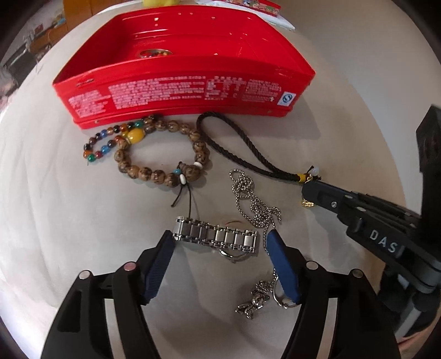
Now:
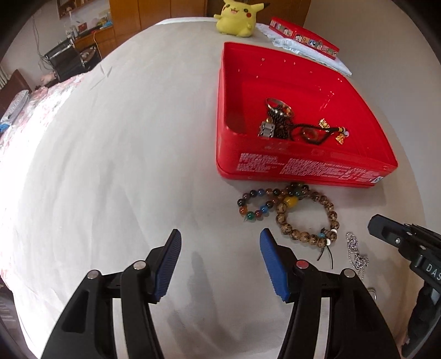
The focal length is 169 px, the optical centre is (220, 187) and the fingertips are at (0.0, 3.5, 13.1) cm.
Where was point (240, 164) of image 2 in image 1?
[77, 110]
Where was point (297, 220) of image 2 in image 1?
[146, 156]
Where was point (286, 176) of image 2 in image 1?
[129, 110]
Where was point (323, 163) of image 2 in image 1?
[154, 79]
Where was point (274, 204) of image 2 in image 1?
[117, 142]
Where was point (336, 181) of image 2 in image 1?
[207, 104]
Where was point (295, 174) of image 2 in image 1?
[135, 104]
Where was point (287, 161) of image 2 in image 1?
[109, 92]
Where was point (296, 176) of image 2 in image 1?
[140, 107]
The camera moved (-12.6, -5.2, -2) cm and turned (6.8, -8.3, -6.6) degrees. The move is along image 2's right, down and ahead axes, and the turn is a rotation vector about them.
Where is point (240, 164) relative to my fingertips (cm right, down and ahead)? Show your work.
Match in image 1: (77, 110)
Lens distortion: too large to triangulate
Depth ≈ 14.9 cm
Right of the camera = (x − centre x) × depth / focal length = (240 − 220) × 14.9 / 169 = 1.8 cm
Down from the camera = (y − centre y) × depth / focal length = (164 − 187) × 14.9 / 169 = -2.0 cm
From the fingertips = (right, down, depth) − fingertips = (1.8, -2.0, 14.9) − (0.0, 3.5, 13.1) = (1.8, -5.5, 1.8) cm
Is that point where the fingertips would close? no
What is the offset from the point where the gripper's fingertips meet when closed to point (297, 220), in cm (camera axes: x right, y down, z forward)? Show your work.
Match in image 1: (146, 156)
Lens distortion: too large to triangulate
Depth ≈ 16.4 cm
Right of the camera ≈ 8.2 cm
Down from the camera ≈ 3.4 cm
From the fingertips = (right, down, depth) − fingertips = (8.2, 3.4, 16.4) − (0.0, 3.5, 13.1) = (8.2, -0.1, 3.3) cm
Is that point where the fingertips would close? no
